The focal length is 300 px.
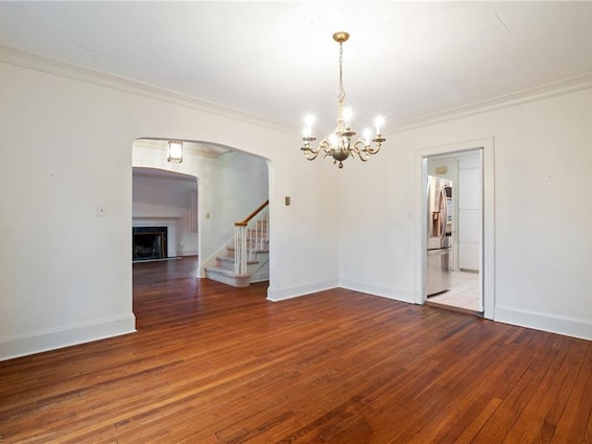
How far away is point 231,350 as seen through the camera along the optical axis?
288 cm

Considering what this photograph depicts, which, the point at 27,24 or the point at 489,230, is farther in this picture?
the point at 489,230

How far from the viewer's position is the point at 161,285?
18.8 ft

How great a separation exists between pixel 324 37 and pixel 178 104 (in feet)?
6.81

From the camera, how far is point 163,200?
9.89 m

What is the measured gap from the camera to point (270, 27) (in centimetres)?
231

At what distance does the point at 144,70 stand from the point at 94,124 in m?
0.77

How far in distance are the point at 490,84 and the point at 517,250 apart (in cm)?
193

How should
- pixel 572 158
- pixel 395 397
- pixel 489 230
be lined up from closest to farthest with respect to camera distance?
pixel 395 397 < pixel 572 158 < pixel 489 230

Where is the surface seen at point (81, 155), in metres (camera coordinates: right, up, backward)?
(-2.16, 0.68, -3.06)

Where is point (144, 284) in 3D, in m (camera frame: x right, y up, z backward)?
(-2.90, -1.21, -5.79)

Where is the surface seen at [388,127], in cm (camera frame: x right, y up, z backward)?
(146, 147, -466)

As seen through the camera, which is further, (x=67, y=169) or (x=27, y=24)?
(x=67, y=169)

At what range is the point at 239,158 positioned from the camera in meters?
7.10

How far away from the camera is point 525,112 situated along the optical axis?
3448 mm

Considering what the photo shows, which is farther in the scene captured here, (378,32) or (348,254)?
(348,254)

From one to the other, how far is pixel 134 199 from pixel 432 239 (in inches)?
340

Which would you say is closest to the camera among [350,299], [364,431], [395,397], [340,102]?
[364,431]

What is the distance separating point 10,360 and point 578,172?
5774 millimetres

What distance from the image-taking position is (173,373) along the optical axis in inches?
96.0

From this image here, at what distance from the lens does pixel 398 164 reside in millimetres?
4646

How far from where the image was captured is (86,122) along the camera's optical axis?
121 inches

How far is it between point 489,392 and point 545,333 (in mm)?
1736
